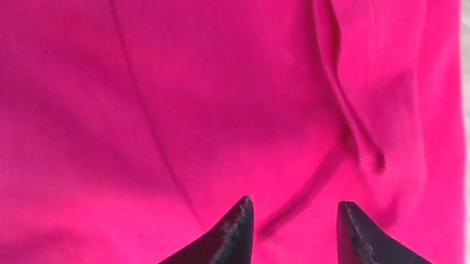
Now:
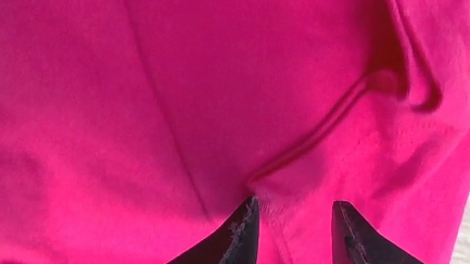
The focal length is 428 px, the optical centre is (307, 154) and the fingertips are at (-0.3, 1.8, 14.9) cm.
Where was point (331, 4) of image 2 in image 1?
[300, 101]
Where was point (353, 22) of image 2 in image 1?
[322, 107]
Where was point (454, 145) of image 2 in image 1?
[418, 193]
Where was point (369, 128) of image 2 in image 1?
[352, 183]
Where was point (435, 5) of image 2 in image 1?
[381, 87]
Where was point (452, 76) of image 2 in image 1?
[396, 141]
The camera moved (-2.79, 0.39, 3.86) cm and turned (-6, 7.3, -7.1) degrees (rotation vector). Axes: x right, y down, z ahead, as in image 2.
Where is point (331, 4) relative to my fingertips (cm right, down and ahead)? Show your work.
Match in image 1: (300, 101)
Lens distortion: small
With the camera's turn undone = (300, 101) rotated by (6, -7.3, 7.1) degrees = (254, 50)
Parallax in x = 254 - 331 = -77 px
Pixels from centre = 254 - 307 = -53 px
Depth = (focal length · move right - pixels from centre · move ahead) / parallax = (428 · (-2.79) - (-53) · 3.86) / (-77) = (-1194.12 - (-204.58)) / (-77) = -989.54 / (-77) = 12.9 cm
Right of the camera = (x - centre x) · depth / focal length = (331 - 307) · 12.9 / 428 = 0.7 cm
Down from the camera = (y - centre y) · depth / focal length = (4 - 154) · 12.9 / 428 = -4.5 cm
Offset = (right, down, depth) - fingertips = (0.7, -4.5, 12.9) - (-0.3, 1.8, 14.9) = (1.0, -6.3, -2.0) cm
Between the fingers? no
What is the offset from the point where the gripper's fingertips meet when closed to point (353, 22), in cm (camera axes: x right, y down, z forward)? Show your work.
Match in image 1: (322, 107)
Lens distortion: small
With the camera's turn undone = (322, 107) rotated by (6, -7.3, 7.1) degrees = (276, 60)
Parallax in x = 276 - 353 = -77 px
Pixels from centre = 276 - 307 = -31 px
Depth = (focal length · move right - pixels from centre · move ahead) / parallax = (428 · (-2.79) - (-31) · 3.86) / (-77) = (-1194.12 - (-119.66)) / (-77) = -1074.46 / (-77) = 14.0 cm
Right of the camera = (x - centre x) · depth / focal length = (353 - 307) · 14.0 / 428 = 1.5 cm
Down from the camera = (y - centre y) · depth / focal length = (22 - 154) · 14.0 / 428 = -4.3 cm
Offset = (right, down, depth) - fingertips = (1.5, -4.3, 14.0) - (-0.3, 1.8, 14.9) = (1.8, -6.1, -0.9) cm
Between the fingers? no
